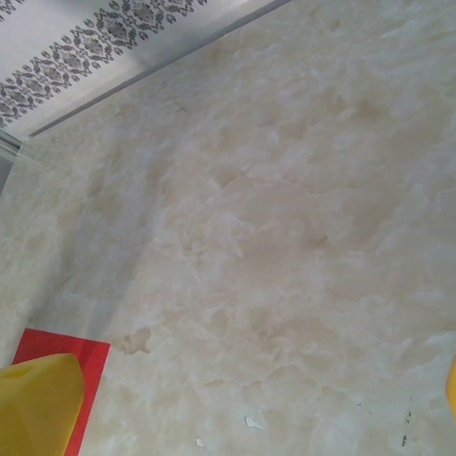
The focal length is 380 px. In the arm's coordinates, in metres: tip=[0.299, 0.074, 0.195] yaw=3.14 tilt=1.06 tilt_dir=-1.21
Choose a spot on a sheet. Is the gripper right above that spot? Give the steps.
Sheet: pixel (93, 381)
Spot straight below the gripper: (423, 409)
Gap right in the image ≈ -0.331 m
Gap up in the image ≈ 0.038 m
Image right, in the arm's axes = (cos(yaw), sin(yaw)) = (cos(3.14), sin(3.14)) = (-1.000, 0.002)
Image up, in the arm's axes = (-sin(yaw), cos(yaw)) = (-0.002, -1.000)
Move = gap right × image right + gap up × image up = -0.331 × (-1.000, 0.002) + 0.038 × (-0.002, -1.000) = (0.331, -0.039) m
Goal = tip + move = (0.299, 0.074) + (0.331, -0.039) = (0.630, 0.035) m
Distance to move = √(0.331² + (-0.039)²) = 0.333 m
Lined up (within 0.02 m)? 0.333 ≥ 0.02, so no
